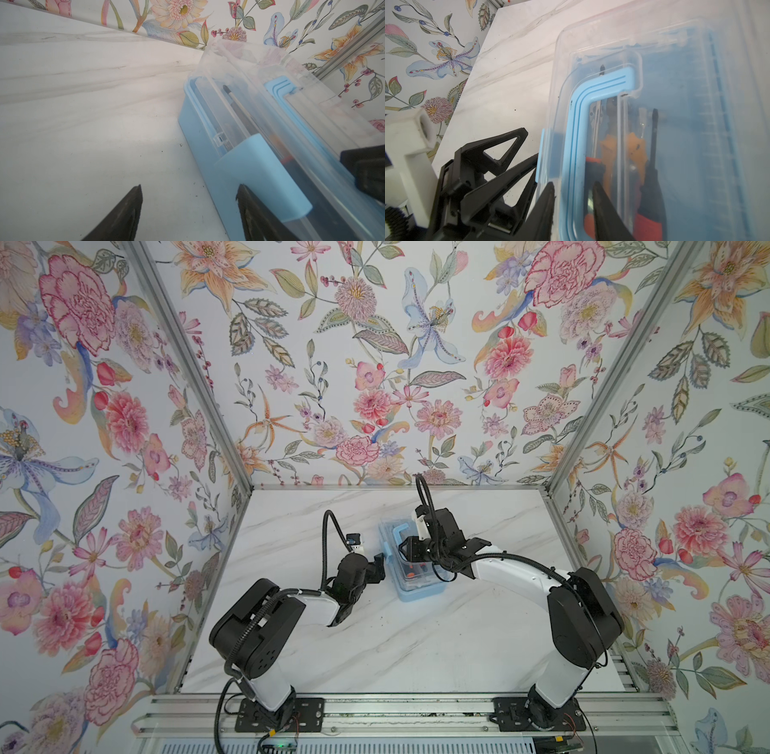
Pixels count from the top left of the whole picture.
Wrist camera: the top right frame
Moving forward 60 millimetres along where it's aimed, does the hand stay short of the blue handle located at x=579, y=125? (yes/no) no
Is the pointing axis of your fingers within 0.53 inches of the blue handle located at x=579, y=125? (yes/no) no
